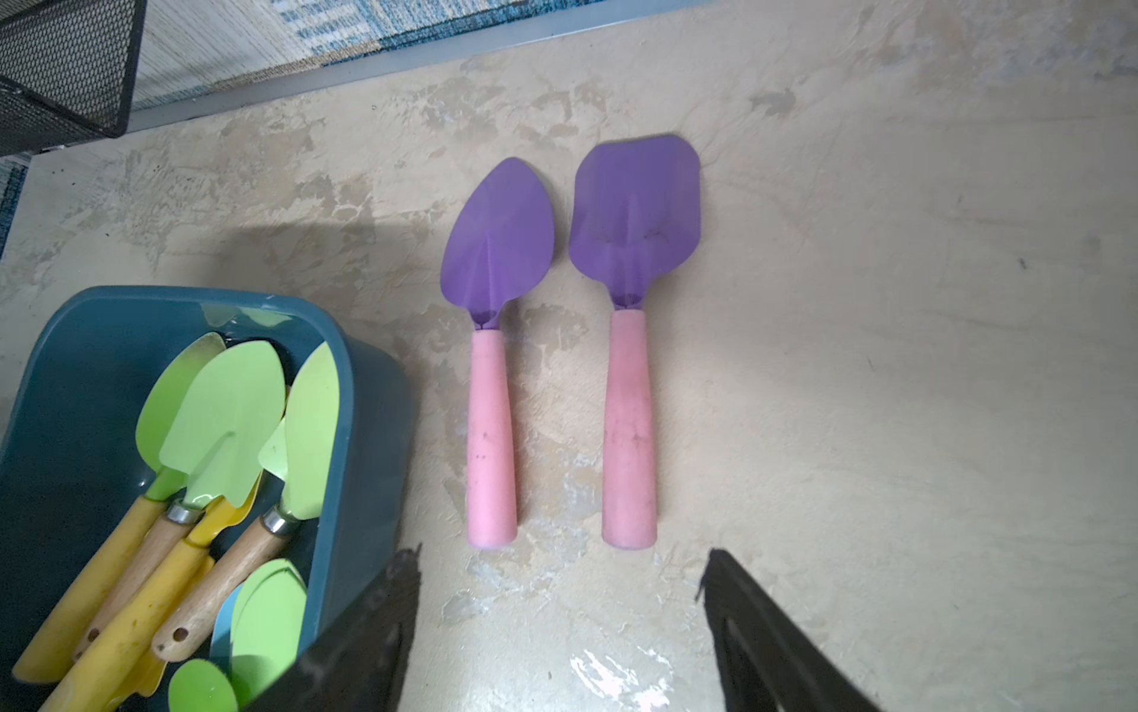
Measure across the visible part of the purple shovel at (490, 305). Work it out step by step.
Actual size ≈ 19.0 cm
Opposite edges: (466, 496), (510, 158)
Size in pixels = √((510 − 466)² + (496 − 158)²) = 341 px
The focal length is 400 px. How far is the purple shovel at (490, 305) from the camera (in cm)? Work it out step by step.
Depth = focal length × actual size / size in pixels = 400 × 19.0 / 341 = 22.3 cm
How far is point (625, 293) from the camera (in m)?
0.193
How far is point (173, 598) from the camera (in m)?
0.240
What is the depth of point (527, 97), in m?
0.262
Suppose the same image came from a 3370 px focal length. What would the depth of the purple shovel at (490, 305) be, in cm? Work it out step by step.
Depth = focal length × actual size / size in pixels = 3370 × 19.0 / 341 = 187.8 cm
